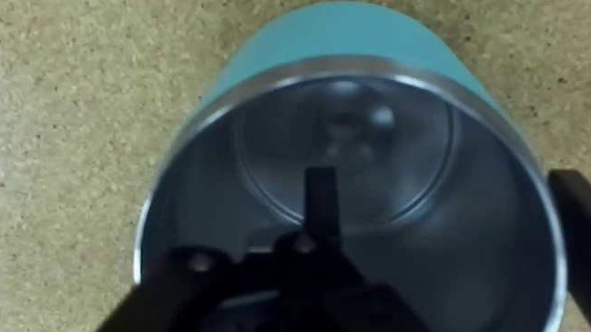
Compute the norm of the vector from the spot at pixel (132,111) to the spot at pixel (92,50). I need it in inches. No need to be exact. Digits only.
1
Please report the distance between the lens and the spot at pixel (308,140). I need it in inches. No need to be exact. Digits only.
9
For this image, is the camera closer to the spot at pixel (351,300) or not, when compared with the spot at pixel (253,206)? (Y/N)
Y.
